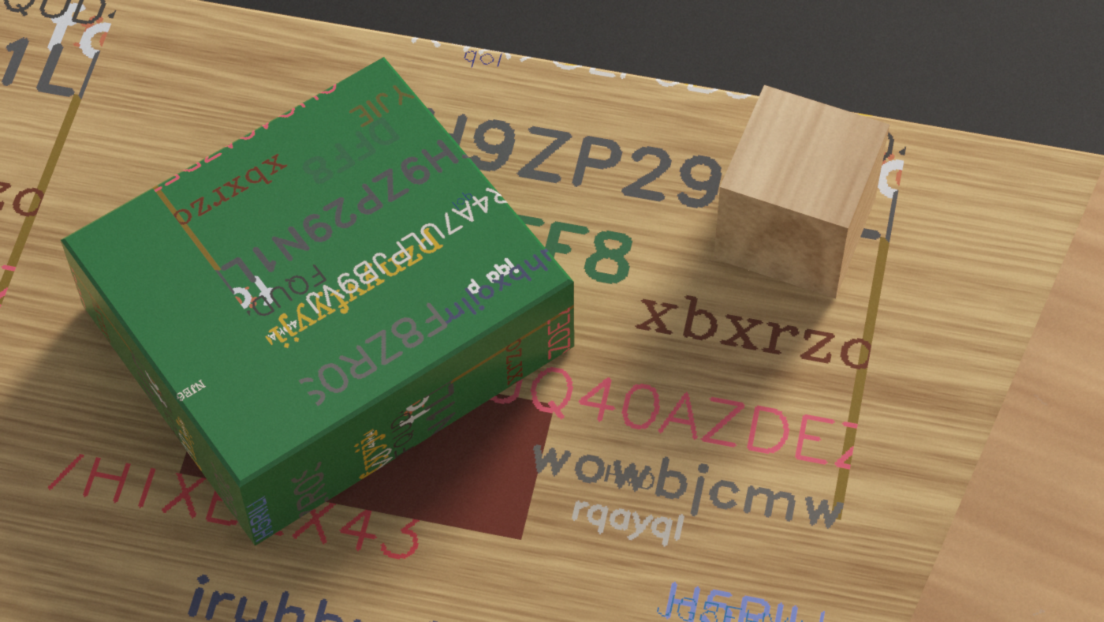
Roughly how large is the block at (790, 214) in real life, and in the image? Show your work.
Physical span ≈ 4.0 cm
Edges: (770, 276), (826, 105)
Apparent span = √((826 − 770)² + (276 − 105)²) = 180 px
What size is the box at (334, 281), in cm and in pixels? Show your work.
Physical span ≈ 8.5 cm
Edges: (149, 398), (491, 184)
Apparent span = √((491 − 149)² + (398 − 184)²) = 403 px
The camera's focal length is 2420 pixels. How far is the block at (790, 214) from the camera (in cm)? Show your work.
Depth = focal length × physical span / apparent span = 2420 × 4.0 / 180 = 53.8 cm
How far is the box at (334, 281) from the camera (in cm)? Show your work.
Depth = focal length × physical span / apparent span = 2420 × 8.5 / 403 = 51.0 cm
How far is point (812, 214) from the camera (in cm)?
50.9
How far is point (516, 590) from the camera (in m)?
0.497
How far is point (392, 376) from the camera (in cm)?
49.1
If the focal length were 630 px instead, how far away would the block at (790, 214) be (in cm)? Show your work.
Depth = focal length × physical span / apparent span = 630 × 4.0 / 180 = 14.0 cm
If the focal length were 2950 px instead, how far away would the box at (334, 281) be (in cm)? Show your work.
Depth = focal length × physical span / apparent span = 2950 × 8.5 / 403 = 62.2 cm
